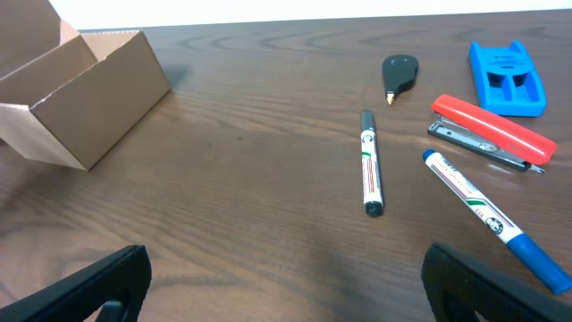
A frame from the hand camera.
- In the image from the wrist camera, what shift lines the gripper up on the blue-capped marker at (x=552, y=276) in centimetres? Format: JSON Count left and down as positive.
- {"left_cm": -17.3, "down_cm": 7.4}
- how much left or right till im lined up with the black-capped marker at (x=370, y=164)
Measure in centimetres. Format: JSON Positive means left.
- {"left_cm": -8.1}
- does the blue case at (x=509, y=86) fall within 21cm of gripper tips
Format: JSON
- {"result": false}
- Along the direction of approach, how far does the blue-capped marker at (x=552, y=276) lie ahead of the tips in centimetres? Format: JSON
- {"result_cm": 6.7}
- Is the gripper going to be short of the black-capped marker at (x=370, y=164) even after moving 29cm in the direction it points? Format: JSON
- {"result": false}
